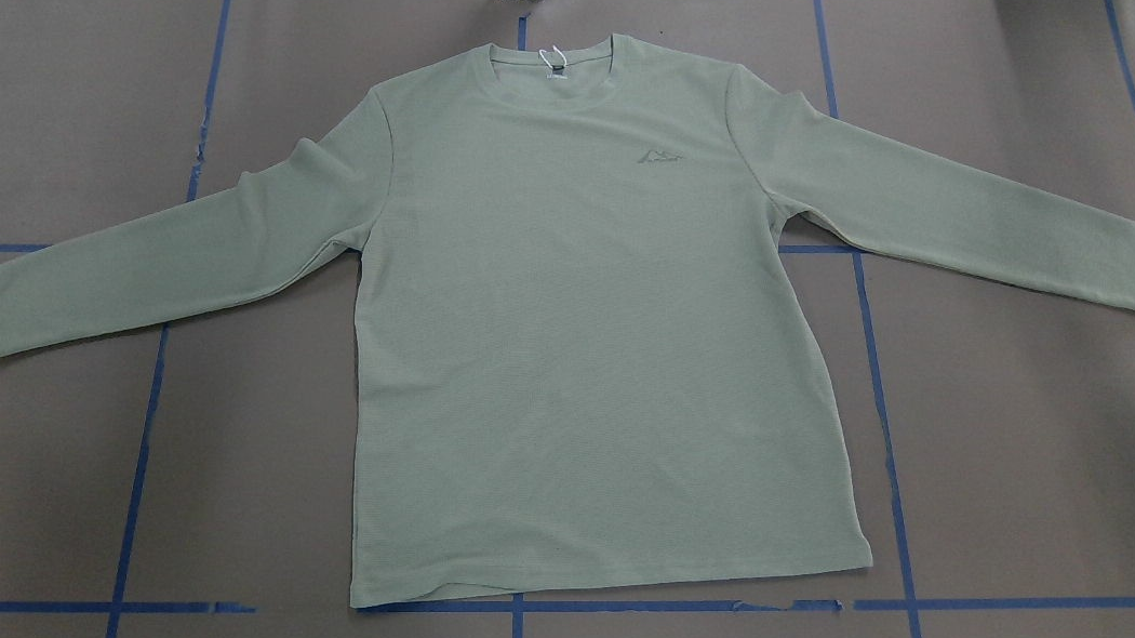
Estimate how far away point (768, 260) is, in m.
0.878
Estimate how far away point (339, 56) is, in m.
0.994
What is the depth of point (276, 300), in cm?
87.0
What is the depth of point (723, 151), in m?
0.941
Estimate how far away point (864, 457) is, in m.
0.817
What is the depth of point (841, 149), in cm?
94.6
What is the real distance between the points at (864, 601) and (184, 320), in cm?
79.0
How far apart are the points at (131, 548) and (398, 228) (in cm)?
44.4
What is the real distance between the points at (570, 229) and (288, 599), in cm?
51.0
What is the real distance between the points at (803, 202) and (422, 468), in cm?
54.6
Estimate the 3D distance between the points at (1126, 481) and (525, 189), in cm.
74.0
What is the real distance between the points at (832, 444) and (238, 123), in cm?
80.7
